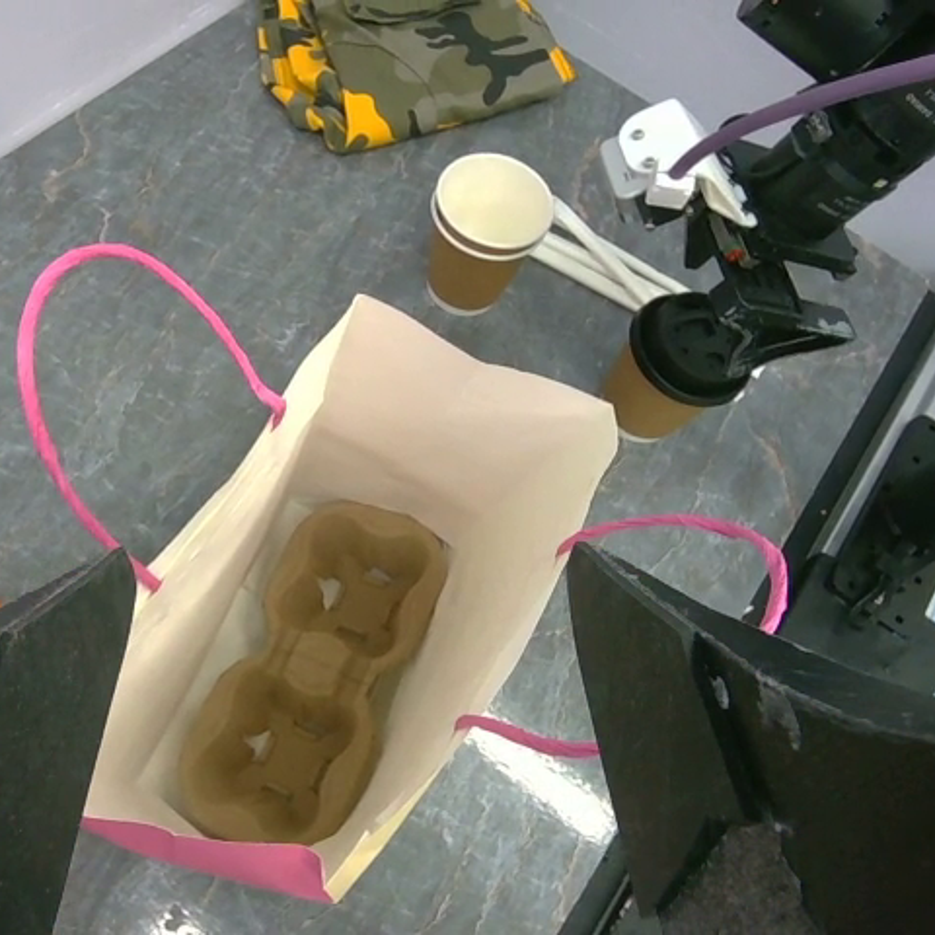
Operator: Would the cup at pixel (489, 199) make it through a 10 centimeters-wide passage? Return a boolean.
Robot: true
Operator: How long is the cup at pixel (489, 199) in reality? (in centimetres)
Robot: about 11.9 centimeters
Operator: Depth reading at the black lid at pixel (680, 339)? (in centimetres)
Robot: about 52.2 centimeters
